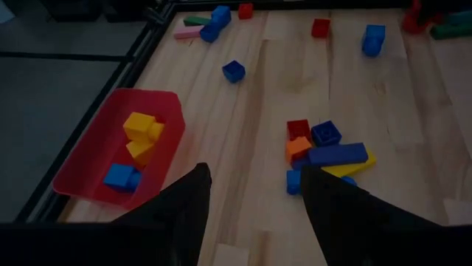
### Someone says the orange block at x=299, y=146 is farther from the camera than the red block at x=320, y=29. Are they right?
no

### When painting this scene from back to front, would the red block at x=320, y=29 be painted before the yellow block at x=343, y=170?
yes

